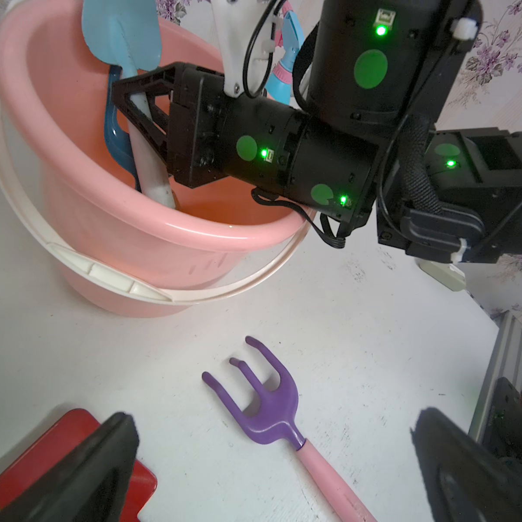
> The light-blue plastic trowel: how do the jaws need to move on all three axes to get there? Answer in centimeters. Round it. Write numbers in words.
Left by eleven centimetres, up by thirteen centimetres, forward by twenty centimetres
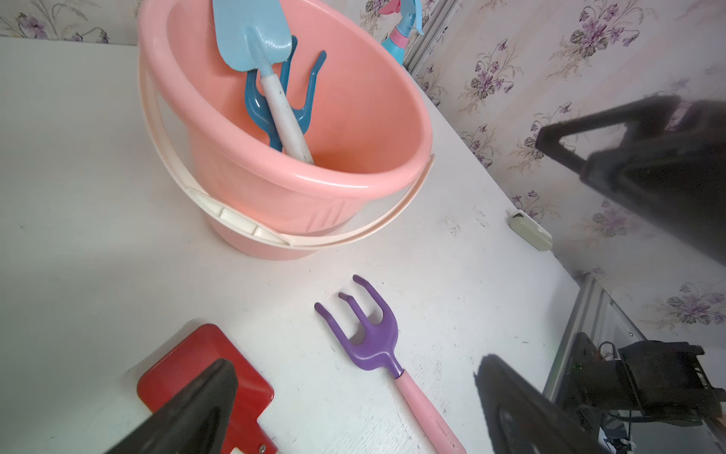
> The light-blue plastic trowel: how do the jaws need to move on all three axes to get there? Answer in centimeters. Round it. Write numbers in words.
Left by nine centimetres, up by thirteen centimetres, forward by twenty centimetres
